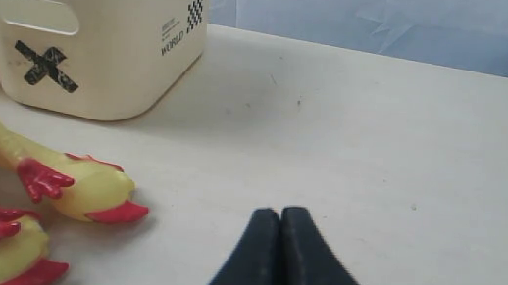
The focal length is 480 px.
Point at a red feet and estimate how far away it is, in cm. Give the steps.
Location: (40, 180)
Endpoints: (16, 171), (62, 194)
Apparent size = sqrt((62 - 16)^2 + (194 - 171)^2) = 51 px
Real size ≈ 3.4 cm
Depth = focal length * real size / apparent size = 480 * 3.4 / 51 = 32.0 cm
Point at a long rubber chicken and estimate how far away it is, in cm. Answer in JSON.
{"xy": [86, 188], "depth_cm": 33.0}
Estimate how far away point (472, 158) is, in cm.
46.6
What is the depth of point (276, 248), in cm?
9.5
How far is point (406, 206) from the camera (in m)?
0.398
